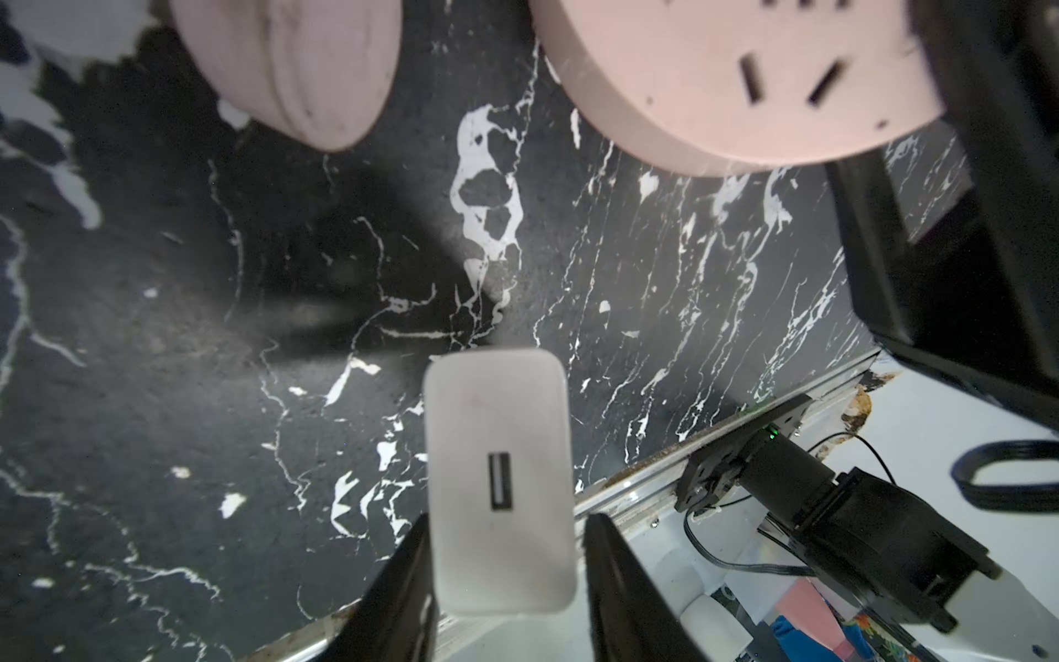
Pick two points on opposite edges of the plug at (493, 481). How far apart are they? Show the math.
True size ≈ 3.1 cm
Edge pixels: (428, 484), (572, 478)
Size in the image = √((572 - 428)² + (484 - 478)²) = 144 px
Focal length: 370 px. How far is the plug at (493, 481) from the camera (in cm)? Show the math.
Distance from the camera = focal length × true size / size in the image = 370 × 3.1 / 144 = 8.0 cm
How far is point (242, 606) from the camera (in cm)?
14.2
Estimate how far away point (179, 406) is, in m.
0.10
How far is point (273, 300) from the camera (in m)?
0.10
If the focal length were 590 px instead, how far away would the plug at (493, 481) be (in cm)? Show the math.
Distance from the camera = focal length × true size / size in the image = 590 × 3.1 / 144 = 12.7 cm
